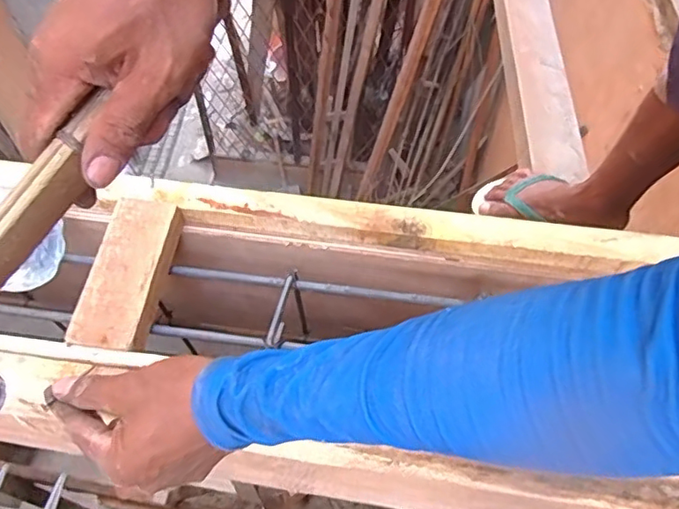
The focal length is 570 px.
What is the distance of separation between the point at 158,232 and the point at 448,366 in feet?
0.987

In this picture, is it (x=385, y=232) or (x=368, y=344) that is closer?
(x=368, y=344)

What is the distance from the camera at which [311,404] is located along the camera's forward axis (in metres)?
0.307

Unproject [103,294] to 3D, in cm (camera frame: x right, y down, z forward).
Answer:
(-19.1, 3.2, 44.9)

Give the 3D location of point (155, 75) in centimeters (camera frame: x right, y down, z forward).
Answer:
(-8.6, -8.4, 26.1)

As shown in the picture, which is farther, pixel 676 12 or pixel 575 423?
pixel 676 12

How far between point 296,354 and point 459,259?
0.709ft

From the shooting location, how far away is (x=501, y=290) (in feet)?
1.681

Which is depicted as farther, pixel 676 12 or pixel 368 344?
pixel 676 12

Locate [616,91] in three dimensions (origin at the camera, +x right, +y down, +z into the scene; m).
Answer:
(0.977, -0.577, 2.061)

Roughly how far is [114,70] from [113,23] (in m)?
0.025

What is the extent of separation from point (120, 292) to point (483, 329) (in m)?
0.305

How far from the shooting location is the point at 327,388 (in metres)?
0.305

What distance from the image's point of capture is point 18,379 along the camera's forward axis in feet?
1.373

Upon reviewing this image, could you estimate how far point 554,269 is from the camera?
497mm

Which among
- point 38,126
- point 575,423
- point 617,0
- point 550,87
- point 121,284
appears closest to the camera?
point 575,423

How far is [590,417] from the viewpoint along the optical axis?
231 mm

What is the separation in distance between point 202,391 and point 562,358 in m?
0.204

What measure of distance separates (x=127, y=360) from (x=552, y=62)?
47.74 inches

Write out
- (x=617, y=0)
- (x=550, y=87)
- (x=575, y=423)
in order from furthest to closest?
(x=617, y=0), (x=550, y=87), (x=575, y=423)

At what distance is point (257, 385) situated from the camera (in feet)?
1.064

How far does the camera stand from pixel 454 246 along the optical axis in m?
0.494

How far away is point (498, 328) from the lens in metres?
0.266
